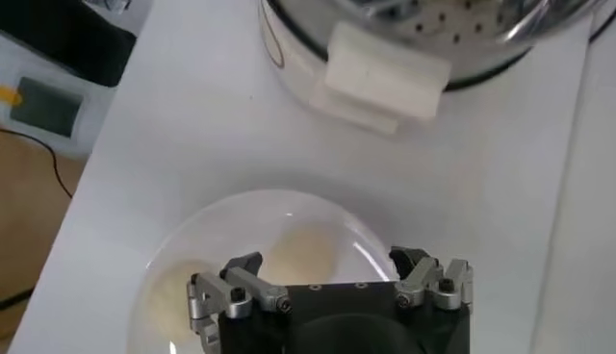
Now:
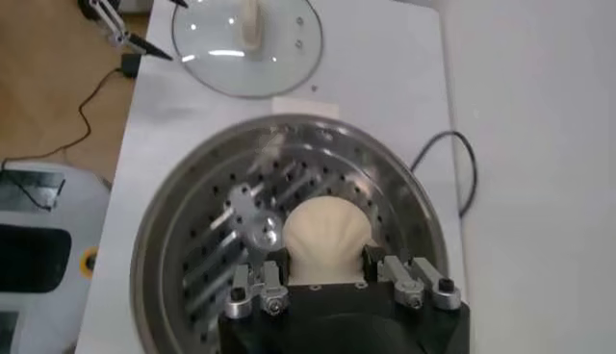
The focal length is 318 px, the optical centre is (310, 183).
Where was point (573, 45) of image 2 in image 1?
out of view
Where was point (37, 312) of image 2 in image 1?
[98, 103]
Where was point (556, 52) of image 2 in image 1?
out of view
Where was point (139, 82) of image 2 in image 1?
out of view
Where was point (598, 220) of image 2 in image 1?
out of view
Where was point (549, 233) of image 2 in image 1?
out of view
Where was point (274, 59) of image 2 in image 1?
out of view
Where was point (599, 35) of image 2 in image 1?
out of view
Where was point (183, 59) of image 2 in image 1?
out of view
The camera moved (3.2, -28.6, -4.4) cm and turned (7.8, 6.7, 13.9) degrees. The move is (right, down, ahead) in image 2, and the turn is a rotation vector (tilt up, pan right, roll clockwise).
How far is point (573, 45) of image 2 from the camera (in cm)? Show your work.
Same point in image 1: out of view, so can't triangulate
Depth ≈ 38.2 cm
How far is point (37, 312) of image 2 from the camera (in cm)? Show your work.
Same point in image 1: (98, 103)
Lens distortion: small
With the camera's turn undone = (98, 103) rotated by (-7.8, -6.7, -13.9) degrees = (34, 204)
Disparity in y = 204 − 312 = -108 px
Pixels from centre = 204 − 183 = 21 px
Depth = (focal length × move down − pixels from centre × move ahead) ÷ disparity = (318 × (-28.6) − 21 × (-4.4)) ÷ (-108) = (-9094.8 − (-92.4)) ÷ (-108) = -9002.4 ÷ (-108) = 83.4 cm
